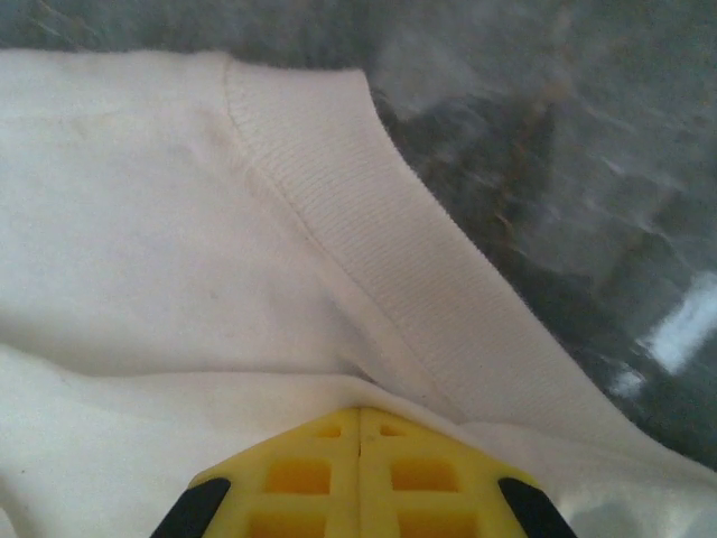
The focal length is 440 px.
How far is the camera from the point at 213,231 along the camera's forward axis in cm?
8.7

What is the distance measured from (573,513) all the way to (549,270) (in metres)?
0.04

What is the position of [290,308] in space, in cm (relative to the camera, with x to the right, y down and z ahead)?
(-1.4, 0.9, 8.6)

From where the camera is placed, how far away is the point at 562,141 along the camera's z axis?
0.07m

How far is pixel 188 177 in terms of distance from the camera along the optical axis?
0.09m

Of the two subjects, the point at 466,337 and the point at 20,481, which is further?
the point at 20,481

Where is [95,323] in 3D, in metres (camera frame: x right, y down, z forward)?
(-0.058, 0.013, 0.095)

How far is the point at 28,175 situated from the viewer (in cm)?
9.2

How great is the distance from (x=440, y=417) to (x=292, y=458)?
0.095 ft

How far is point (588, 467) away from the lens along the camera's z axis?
0.08 metres

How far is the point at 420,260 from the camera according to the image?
8.1 centimetres

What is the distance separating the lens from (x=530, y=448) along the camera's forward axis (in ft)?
0.26

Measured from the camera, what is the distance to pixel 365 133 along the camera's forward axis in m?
0.08

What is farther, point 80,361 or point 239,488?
point 80,361

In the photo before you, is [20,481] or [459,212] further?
[20,481]

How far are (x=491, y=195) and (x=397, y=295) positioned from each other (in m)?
0.03

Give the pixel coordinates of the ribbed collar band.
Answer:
[370, 235]

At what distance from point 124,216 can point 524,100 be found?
0.08 m
